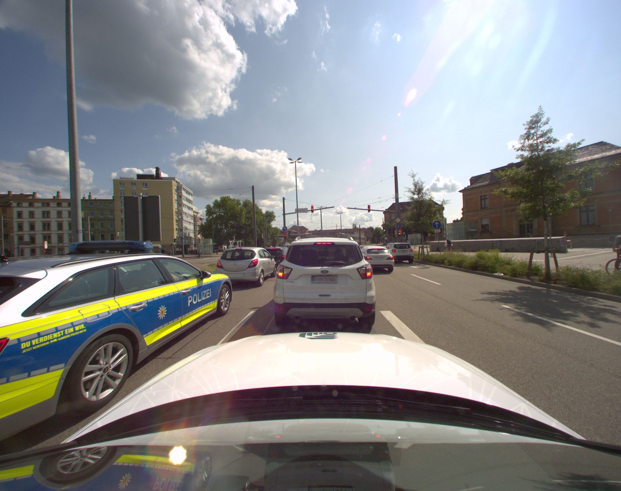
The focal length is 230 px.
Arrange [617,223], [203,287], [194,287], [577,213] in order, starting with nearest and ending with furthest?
1. [194,287]
2. [203,287]
3. [617,223]
4. [577,213]

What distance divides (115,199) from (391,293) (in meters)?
87.0

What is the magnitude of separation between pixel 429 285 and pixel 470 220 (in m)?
44.4

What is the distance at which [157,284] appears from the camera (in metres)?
3.39

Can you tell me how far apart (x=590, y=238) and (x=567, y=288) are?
96.1ft

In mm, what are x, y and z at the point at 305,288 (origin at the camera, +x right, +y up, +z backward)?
(-145, -696, -3682)

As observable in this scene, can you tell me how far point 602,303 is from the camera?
18.7ft

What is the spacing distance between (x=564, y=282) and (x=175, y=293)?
11.1 metres

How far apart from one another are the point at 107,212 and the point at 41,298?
290 feet

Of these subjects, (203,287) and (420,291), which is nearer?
(203,287)

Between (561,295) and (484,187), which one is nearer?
(561,295)

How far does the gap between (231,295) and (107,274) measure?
3.04 m

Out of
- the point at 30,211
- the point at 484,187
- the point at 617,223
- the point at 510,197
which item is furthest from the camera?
the point at 30,211

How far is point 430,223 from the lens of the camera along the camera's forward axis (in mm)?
19443

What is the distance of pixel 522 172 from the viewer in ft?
30.2

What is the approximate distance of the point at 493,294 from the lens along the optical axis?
6920mm

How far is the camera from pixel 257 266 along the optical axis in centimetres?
853

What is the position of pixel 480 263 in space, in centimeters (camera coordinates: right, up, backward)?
(827, -96, -1164)

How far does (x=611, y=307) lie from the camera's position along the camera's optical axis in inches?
208

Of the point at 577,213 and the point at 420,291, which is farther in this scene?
the point at 577,213

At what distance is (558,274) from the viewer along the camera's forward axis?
26.7ft

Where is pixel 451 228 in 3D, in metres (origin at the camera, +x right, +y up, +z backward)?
(22.66, 2.51, -38.57)

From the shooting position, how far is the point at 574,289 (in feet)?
22.6
